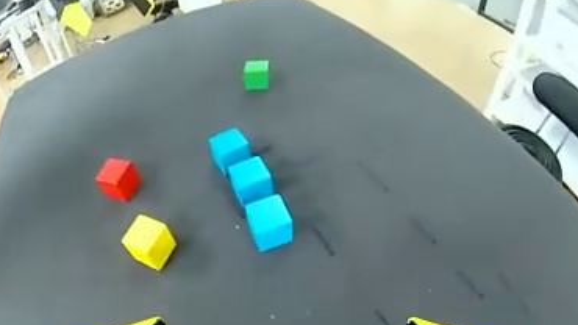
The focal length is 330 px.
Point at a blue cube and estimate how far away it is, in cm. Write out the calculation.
Position in the image: (272, 225)
Opposite edges: (262, 198), (278, 246)
Size in pixels = sqrt((278 - 262)**2 + (246 - 198)**2) = 51 px
True size ~ 4.0 cm
Distance = focal length * true size / size in pixels = 330 * 4.0 / 51 = 25.9 cm
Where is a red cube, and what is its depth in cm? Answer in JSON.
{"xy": [119, 178], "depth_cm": 28.5}
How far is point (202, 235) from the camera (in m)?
0.282
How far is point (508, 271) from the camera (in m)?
0.254
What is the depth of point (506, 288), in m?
0.244
